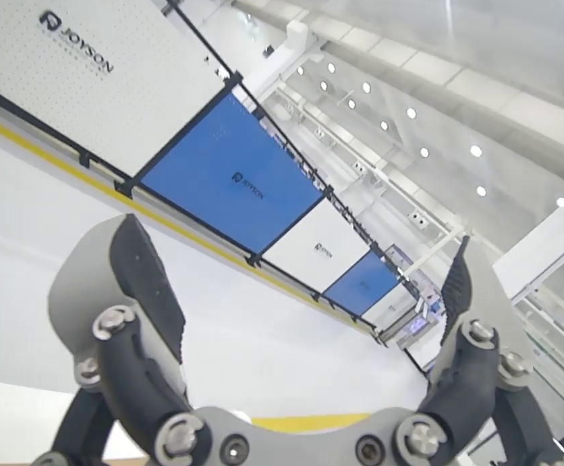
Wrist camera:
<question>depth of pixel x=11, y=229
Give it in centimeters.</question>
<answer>140.2</answer>
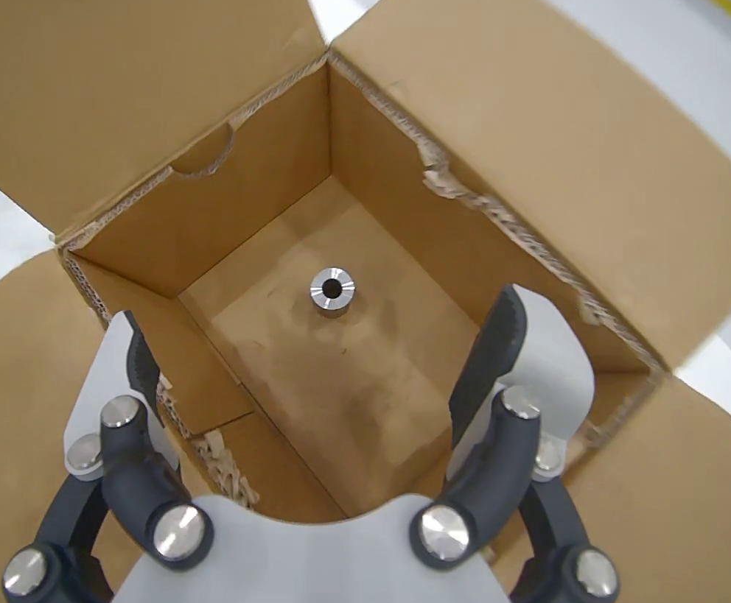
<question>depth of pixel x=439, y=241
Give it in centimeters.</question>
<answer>30.0</answer>
